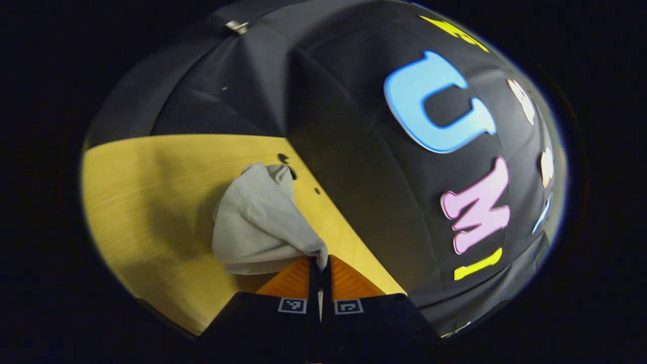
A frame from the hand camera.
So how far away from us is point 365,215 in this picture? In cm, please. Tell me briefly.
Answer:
From the viewpoint of this photo, point 365,215 is 54.7 cm away.
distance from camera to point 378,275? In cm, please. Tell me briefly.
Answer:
The estimated depth of point 378,275 from the camera is 50.6 cm.
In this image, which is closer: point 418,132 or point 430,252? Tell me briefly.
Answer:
Of point 418,132 and point 430,252, the shallower in depth is point 418,132.
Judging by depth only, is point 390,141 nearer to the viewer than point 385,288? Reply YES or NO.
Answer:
YES
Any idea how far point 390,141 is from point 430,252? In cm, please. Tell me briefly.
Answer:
The direct distance between point 390,141 and point 430,252 works out to 47.5 cm.
